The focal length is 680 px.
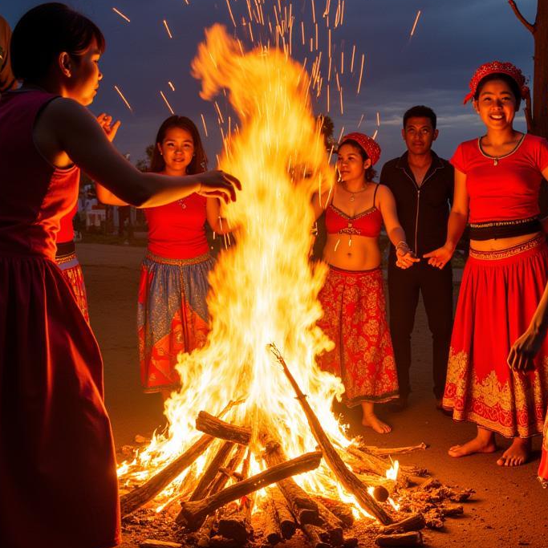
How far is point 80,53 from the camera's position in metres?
2.60

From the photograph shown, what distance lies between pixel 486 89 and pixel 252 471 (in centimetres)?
299

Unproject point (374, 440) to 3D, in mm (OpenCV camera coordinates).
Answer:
(774, 1280, 5309)

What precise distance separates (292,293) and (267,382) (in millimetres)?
878

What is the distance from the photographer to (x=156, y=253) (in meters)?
5.71

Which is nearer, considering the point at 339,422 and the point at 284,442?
the point at 284,442

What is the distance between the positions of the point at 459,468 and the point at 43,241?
3267 millimetres

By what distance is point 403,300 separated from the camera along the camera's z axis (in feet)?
19.9

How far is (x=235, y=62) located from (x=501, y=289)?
2.72 metres

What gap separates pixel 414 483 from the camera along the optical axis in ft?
14.1

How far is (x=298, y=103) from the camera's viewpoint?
551 centimetres

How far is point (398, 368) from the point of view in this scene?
6.09 meters

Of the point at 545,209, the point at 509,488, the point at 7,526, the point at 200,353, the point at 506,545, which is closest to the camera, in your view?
the point at 7,526

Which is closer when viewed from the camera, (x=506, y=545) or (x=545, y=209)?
(x=506, y=545)

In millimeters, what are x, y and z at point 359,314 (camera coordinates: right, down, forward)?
(702, 327, 5616)

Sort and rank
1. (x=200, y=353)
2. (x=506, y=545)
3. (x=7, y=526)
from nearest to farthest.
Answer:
1. (x=7, y=526)
2. (x=506, y=545)
3. (x=200, y=353)

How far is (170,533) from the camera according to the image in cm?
368

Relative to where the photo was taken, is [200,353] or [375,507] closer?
[375,507]

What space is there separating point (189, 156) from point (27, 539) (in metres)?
3.79

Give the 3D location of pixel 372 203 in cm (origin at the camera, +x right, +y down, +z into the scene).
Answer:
(83, -59, 564)

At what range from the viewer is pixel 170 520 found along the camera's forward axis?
3859 millimetres

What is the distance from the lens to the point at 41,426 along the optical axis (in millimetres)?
2447

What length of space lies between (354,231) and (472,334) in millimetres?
1327
